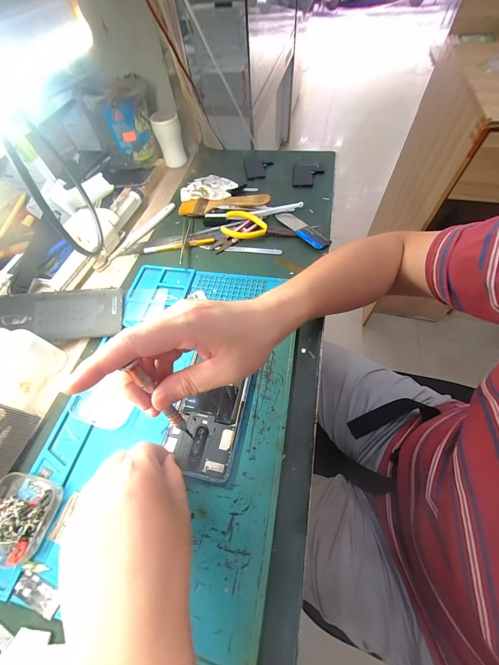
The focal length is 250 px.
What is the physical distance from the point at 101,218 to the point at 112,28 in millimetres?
356

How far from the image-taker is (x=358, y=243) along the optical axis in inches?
11.53

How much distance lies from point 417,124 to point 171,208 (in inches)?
33.17

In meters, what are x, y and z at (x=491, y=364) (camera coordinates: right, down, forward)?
(0.975, 0.128, 1.001)

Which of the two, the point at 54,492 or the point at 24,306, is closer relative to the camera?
the point at 54,492

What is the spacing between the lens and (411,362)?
3.684 feet

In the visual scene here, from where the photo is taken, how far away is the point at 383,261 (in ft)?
0.94

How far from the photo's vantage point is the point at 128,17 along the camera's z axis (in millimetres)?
412

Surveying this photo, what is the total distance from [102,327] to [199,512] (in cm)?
25.0

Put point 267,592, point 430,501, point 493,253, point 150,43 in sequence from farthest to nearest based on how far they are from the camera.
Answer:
point 150,43 > point 430,501 > point 493,253 > point 267,592

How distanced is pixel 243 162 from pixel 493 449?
0.59m

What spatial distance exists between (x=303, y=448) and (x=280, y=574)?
0.326 feet

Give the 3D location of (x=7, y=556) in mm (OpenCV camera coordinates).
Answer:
(-211, 195, 216)

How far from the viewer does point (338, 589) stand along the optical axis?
13.01 inches

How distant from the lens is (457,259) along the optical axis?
0.25 metres

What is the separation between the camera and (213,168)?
1.687ft

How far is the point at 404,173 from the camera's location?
0.85 m

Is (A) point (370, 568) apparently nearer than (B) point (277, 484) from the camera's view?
No

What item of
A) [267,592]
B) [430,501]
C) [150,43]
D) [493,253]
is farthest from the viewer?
[150,43]

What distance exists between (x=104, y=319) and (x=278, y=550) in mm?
323

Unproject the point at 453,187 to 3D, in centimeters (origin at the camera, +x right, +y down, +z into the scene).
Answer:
(48.7, -34.6, 59.2)

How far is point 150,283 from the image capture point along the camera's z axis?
36.9cm

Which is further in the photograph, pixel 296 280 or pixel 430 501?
pixel 430 501
